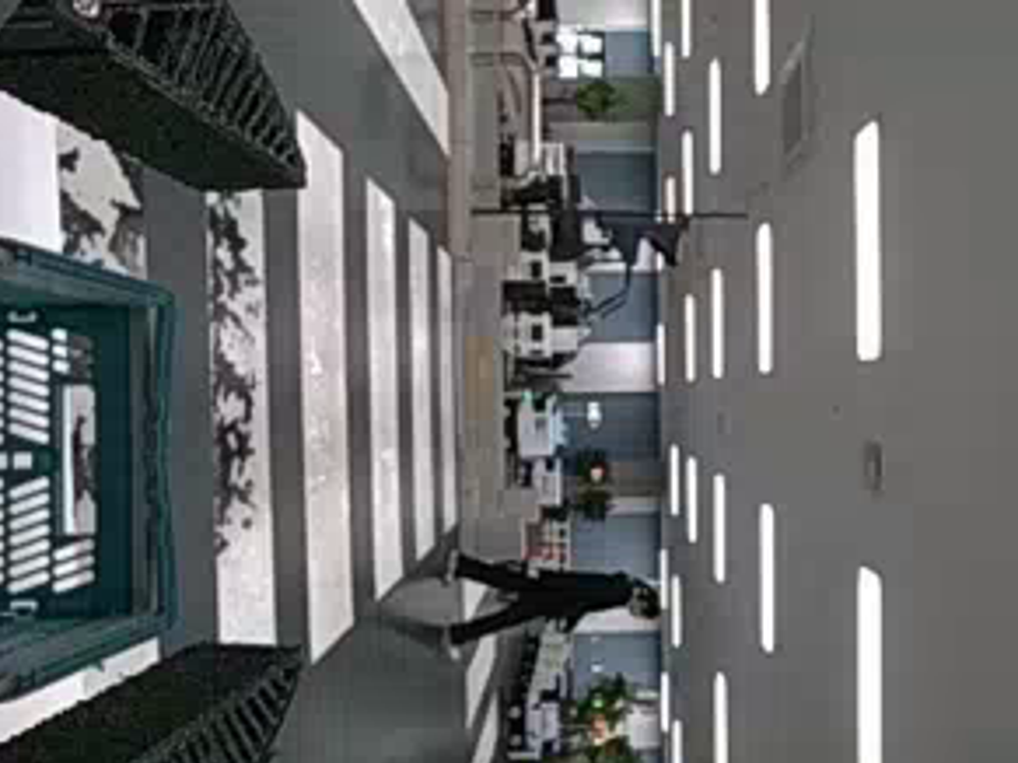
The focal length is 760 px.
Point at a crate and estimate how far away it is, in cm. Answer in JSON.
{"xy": [64, 561], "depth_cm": 44.5}
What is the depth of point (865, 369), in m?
4.222
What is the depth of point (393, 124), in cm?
453.4
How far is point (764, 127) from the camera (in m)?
6.329
